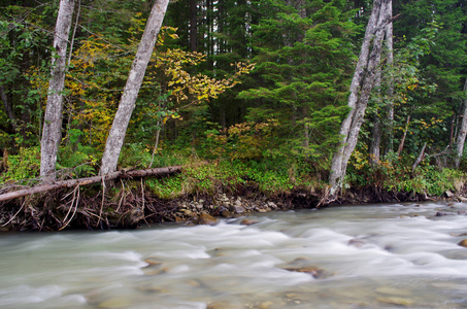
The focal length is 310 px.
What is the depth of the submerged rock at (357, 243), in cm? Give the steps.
Edges: (348, 240), (364, 244)
True size ≈ 34.9 cm
Size in the image = √((364 − 348)² + (244 − 240)²) = 16 px
Depth = focal length × true size ÷ size in the image = 310 × 34.9 ÷ 16 = 676.2 cm
